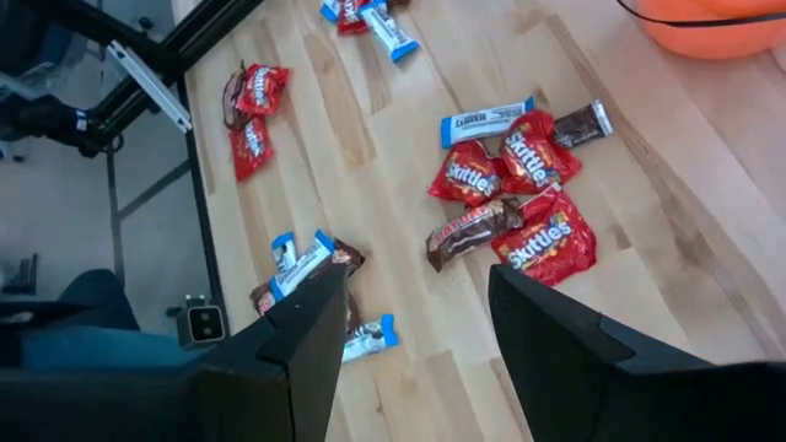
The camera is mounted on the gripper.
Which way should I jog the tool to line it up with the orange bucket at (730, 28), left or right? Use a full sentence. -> The side of the gripper that the orange bucket at (730, 28) is on is the right.
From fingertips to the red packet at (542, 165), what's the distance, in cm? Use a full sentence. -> Distance from the claw tips to the red packet at (542, 165) is estimated at 25.7 cm.
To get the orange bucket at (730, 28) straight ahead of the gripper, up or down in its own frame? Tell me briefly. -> Shift up.
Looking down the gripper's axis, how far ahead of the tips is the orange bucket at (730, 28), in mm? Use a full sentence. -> The gripper's remaining advance to be level with the orange bucket at (730, 28) is 172 mm.
